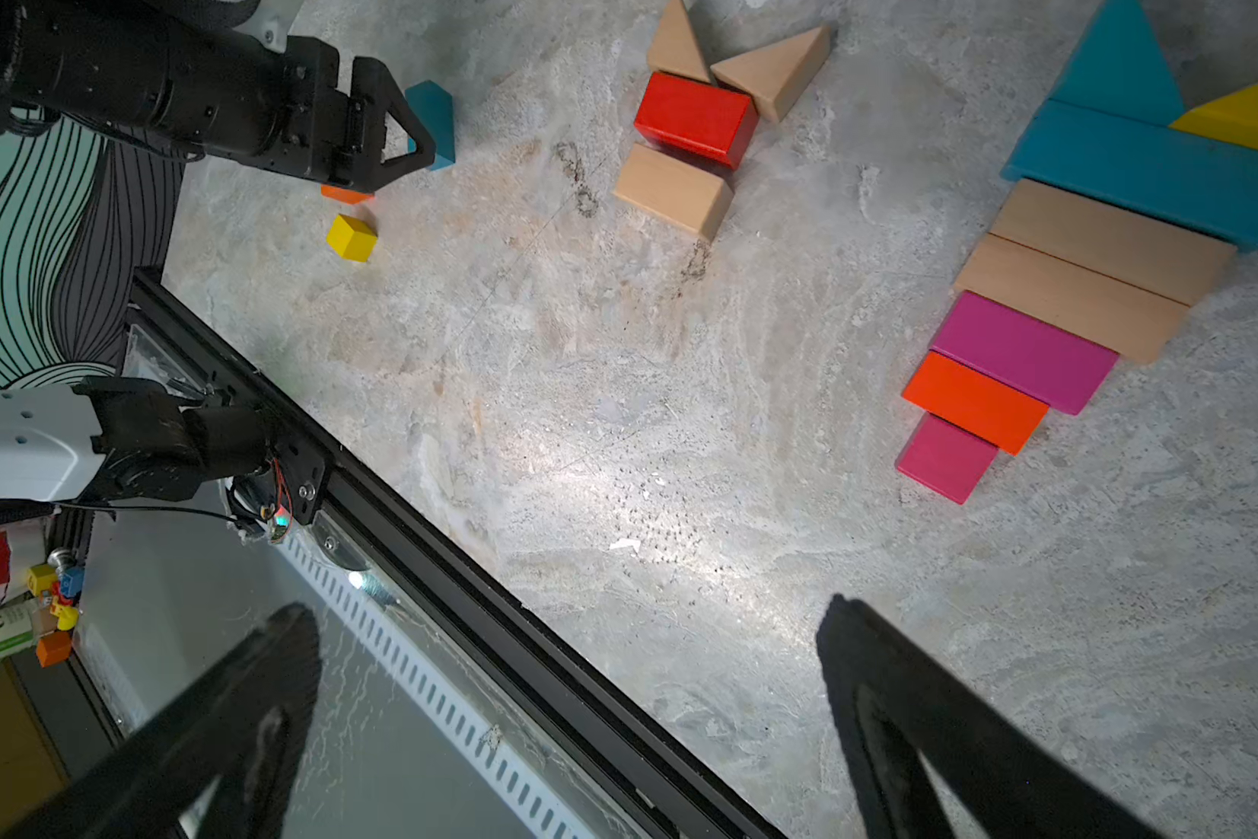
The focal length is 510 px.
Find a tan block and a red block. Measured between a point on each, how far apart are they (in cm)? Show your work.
Tan block: at (674, 191), depth ≈ 28.7 cm
Red block: at (695, 116), depth ≈ 28.5 cm
Offset in the image plane ≈ 4.0 cm
Depth offset = 28.7 - 28.5 = 0.2 cm
Distance = √(offset in the image plane² + depth offset²) = √(4.0² + 0.2²) = 4.0 cm
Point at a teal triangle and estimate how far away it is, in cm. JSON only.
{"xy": [1117, 61], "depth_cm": 20.7}
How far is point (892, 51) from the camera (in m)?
0.265
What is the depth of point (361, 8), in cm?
43.8
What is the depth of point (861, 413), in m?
0.271
